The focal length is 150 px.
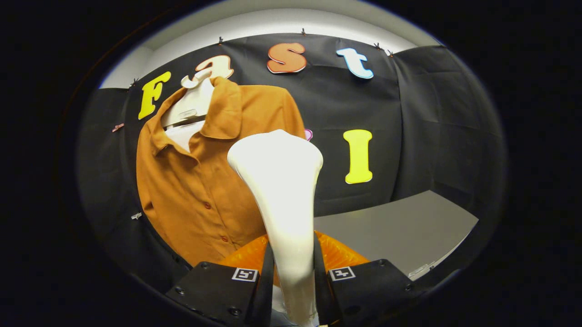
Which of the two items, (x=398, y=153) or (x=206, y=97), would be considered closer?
(x=206, y=97)

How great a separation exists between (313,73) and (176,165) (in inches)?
28.36

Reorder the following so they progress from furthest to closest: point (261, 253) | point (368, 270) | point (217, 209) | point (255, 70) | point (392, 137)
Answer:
1. point (392, 137)
2. point (255, 70)
3. point (217, 209)
4. point (261, 253)
5. point (368, 270)

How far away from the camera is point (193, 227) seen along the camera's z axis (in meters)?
0.246

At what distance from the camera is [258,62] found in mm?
532

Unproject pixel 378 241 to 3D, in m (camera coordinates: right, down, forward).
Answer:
(0.191, 0.187, 0.261)

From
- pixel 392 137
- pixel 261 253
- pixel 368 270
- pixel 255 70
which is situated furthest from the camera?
pixel 392 137

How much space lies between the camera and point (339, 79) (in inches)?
24.03

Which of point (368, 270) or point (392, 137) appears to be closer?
point (368, 270)

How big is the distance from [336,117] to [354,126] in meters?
0.117

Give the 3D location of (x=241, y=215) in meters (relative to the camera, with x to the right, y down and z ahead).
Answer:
(-0.100, 0.099, 0.252)

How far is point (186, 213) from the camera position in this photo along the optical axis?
0.238 metres

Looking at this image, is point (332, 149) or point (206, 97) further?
point (332, 149)

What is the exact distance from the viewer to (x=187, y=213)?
0.784 ft

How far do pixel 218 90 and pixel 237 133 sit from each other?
0.102 metres

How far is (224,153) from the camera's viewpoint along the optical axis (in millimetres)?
231

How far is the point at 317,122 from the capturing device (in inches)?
26.07

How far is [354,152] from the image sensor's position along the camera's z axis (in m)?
0.736

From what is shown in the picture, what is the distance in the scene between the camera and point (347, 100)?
2.132 feet

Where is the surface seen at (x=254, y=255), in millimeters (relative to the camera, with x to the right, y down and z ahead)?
(-30, 73, 90)

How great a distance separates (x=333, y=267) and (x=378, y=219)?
13.50 inches

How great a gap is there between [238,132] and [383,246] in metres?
0.390

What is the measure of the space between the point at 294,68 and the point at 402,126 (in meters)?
0.757
